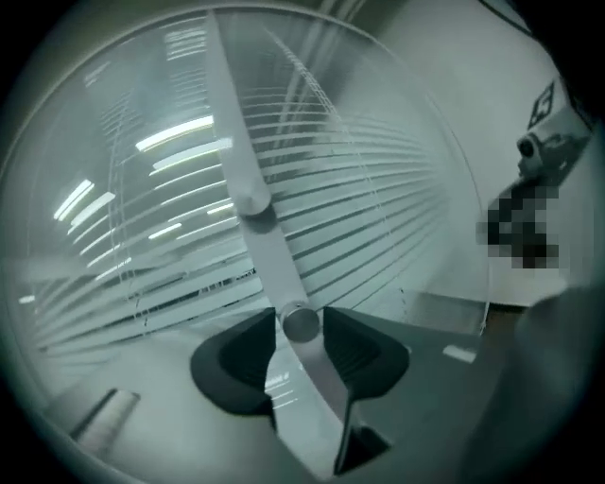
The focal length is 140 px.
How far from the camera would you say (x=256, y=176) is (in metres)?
0.11

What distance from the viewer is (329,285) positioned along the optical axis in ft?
0.49

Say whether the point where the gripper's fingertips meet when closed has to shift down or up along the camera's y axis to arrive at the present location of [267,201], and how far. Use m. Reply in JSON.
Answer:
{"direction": "up", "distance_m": 0.081}

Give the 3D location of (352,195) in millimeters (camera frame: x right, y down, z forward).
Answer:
(64, -58, 173)

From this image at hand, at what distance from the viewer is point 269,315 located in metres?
0.08

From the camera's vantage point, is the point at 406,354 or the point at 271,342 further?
the point at 271,342

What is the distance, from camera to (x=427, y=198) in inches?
9.47

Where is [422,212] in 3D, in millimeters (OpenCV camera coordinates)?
(232, -54, 226)

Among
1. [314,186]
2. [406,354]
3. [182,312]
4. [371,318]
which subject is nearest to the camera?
[406,354]

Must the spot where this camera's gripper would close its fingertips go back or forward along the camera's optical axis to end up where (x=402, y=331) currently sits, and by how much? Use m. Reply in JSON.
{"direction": "back", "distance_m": 0.063}

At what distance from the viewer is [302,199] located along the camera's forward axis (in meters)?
0.15

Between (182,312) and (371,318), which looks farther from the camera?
(182,312)

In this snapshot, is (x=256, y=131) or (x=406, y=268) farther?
(x=406, y=268)

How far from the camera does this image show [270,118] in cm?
14.5

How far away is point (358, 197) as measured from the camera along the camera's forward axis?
176mm

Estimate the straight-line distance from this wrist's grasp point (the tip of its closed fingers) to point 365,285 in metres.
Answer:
0.09

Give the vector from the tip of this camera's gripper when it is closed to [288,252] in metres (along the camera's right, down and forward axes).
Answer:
(-0.019, -0.043, 0.004)

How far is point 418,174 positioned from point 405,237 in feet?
0.55

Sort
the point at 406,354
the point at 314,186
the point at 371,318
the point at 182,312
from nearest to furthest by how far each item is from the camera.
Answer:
the point at 406,354 < the point at 371,318 < the point at 182,312 < the point at 314,186

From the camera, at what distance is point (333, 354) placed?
0.258 feet

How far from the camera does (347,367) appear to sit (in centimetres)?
6.5

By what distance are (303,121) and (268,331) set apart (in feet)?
0.78

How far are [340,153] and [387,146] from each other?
128 mm

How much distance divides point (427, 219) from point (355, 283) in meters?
0.22

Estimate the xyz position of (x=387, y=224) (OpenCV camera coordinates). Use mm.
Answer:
(123, -22, 188)

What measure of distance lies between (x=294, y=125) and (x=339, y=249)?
16.9cm

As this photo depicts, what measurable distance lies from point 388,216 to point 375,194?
0.129 ft
